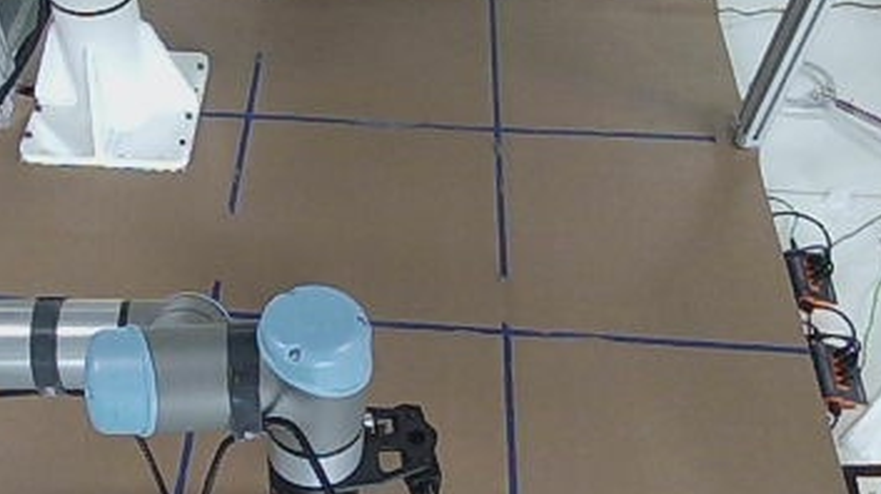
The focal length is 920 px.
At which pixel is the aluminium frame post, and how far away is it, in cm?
(794, 43), 126.6 cm
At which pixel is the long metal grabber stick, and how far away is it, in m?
(829, 96), 1.670 m
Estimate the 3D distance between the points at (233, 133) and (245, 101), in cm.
8.3
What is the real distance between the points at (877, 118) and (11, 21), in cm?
146.9
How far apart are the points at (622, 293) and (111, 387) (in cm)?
87.4
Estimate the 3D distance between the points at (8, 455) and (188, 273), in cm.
34.9
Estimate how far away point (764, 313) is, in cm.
125.9
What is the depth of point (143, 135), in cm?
143.7
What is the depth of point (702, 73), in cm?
154.9
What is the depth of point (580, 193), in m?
1.39
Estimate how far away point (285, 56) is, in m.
1.57
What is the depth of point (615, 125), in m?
1.47
